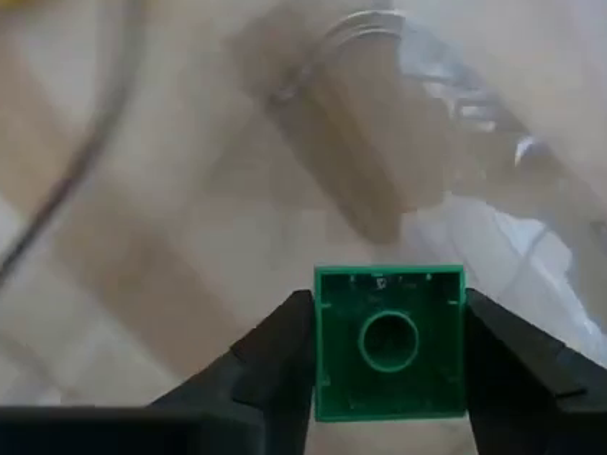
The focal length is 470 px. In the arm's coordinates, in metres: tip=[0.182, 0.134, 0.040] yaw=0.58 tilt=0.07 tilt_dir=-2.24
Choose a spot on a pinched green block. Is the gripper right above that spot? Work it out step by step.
Pinched green block: at (389, 341)
Going straight down, the gripper lands at: (377, 312)
Offset right in the image ≈ 0.002 m
Offset up in the image ≈ 0.005 m, ignoring height (the point only appears below the landing spot because of the viewpoint)
Image right, in the arm's axes = (cos(yaw), sin(yaw)) = (cos(0.58), sin(0.58)) = (0.836, 0.548)
Image up, in the arm's axes = (-sin(yaw), cos(yaw)) = (-0.548, 0.836)
Move = offset right × image right + offset up × image up = 0.002 × (0.836, 0.548) + 0.005 × (-0.548, 0.836) = (-0.001, 0.005) m
New position = tip + move = (0.182, 0.134) + (-0.001, 0.005) = (0.181, 0.139) m
Distance to move = √((-0.001)² + 0.005²) = 0.005 m
Lined up (within 0.02 m)? 0.005 < 0.02, so yes
